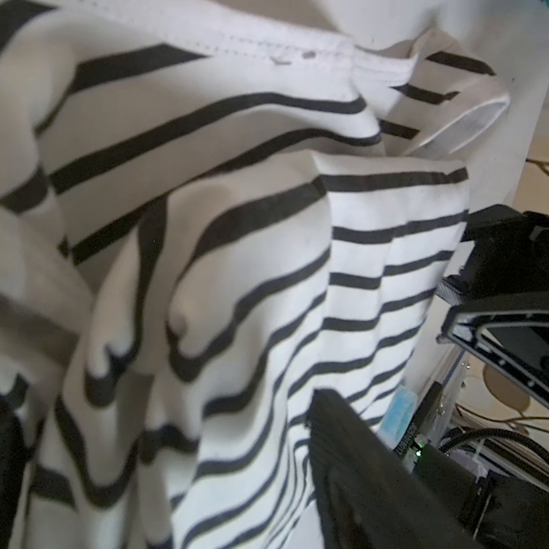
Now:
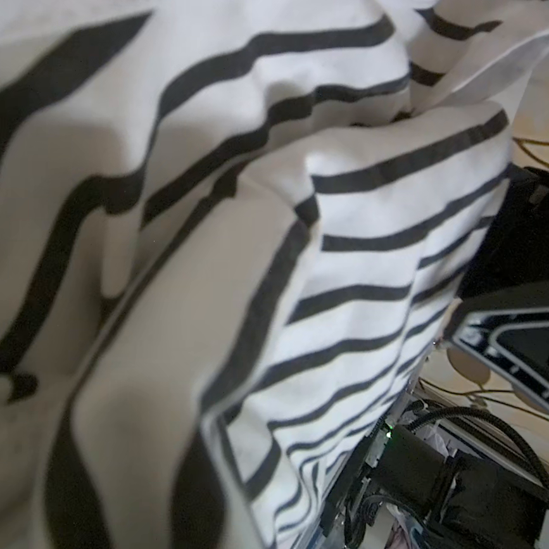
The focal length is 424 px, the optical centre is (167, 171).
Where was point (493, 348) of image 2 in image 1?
[482, 343]
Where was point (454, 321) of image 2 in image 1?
[448, 321]
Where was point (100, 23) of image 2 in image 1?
[173, 121]
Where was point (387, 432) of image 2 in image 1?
[416, 450]
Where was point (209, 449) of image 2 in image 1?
moved
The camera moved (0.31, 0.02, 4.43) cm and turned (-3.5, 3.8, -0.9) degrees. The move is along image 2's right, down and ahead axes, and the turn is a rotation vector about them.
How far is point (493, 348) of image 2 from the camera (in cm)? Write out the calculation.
Same point in image 1: (482, 343)
Lens distortion: small, but non-square pixels can throw off triangulation
Depth ≈ 16.9 cm
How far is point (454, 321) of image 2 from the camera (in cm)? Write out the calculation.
Same point in image 1: (448, 321)
Lens distortion: small, but non-square pixels can throw off triangulation
Depth ≈ 16.9 cm
